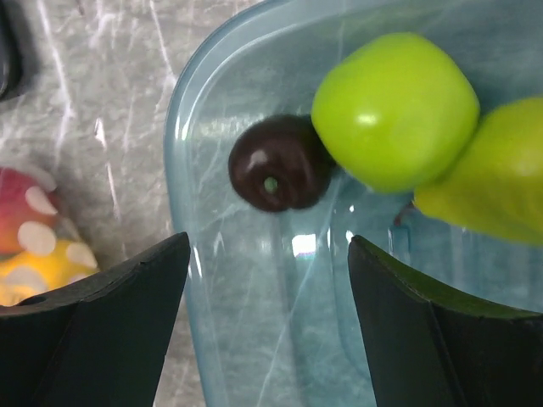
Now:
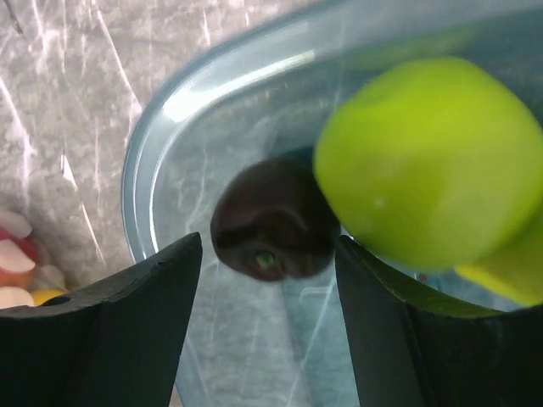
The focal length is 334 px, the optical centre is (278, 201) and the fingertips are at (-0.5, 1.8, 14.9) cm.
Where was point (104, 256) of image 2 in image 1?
[120, 213]
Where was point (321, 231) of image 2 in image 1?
[319, 170]
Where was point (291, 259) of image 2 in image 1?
[293, 185]
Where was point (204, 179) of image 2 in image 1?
[220, 140]
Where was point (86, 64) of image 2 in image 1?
[134, 41]
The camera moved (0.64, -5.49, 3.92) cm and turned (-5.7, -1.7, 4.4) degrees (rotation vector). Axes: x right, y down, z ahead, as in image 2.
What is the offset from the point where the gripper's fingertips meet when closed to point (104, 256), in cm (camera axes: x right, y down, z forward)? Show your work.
In image 1: (120, 213)
Lens distortion: small
Corrected for the turn = (120, 213) rotated by (5.7, 1.7, -4.4) degrees = (132, 191)
Parallax in y = 191 - 256 = -65 px
Pixels from centre = 191 - 201 = -10 px
Depth = (focal length * move down - pixels from centre * move ahead) / parallax = (334 * (-5.49) - (-10) * 3.92) / (-65) = (-1833.66 - (-39.2)) / (-65) = -1794.46 / (-65) = 27.6 cm
Right of the camera = (x - centre x) * depth / focal length = (104 - 278) * 27.6 / 334 = -14.4 cm
Down from the camera = (y - centre y) * depth / focal length = (256 - 201) * 27.6 / 334 = 4.5 cm
Offset = (right, down, depth) - fingertips = (-14.4, 4.5, 27.6) - (-0.5, 1.8, 14.9) = (-13.9, 2.7, 12.7) cm
Is that point where the fingertips would close? no
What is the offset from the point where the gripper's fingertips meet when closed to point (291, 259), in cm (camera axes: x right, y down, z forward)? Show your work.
In image 1: (293, 185)
Lens distortion: small
Corrected for the turn = (293, 185) rotated by (5.7, 1.7, -4.4) degrees = (301, 150)
Parallax in y = 150 - 259 = -109 px
Pixels from centre = 150 - 201 = -51 px
Depth = (focal length * move down - pixels from centre * move ahead) / parallax = (334 * (-5.49) - (-51) * 3.92) / (-109) = (-1833.66 - (-199.92)) / (-109) = -1633.74 / (-109) = 15.0 cm
Right of the camera = (x - centre x) * depth / focal length = (291 - 278) * 15.0 / 334 = 0.6 cm
Down from the camera = (y - centre y) * depth / focal length = (259 - 201) * 15.0 / 334 = 2.6 cm
Offset = (right, down, depth) - fingertips = (0.6, 2.6, 15.0) - (-0.5, 1.8, 14.9) = (1.1, 0.8, 0.1) cm
Is that point where the fingertips would close? yes
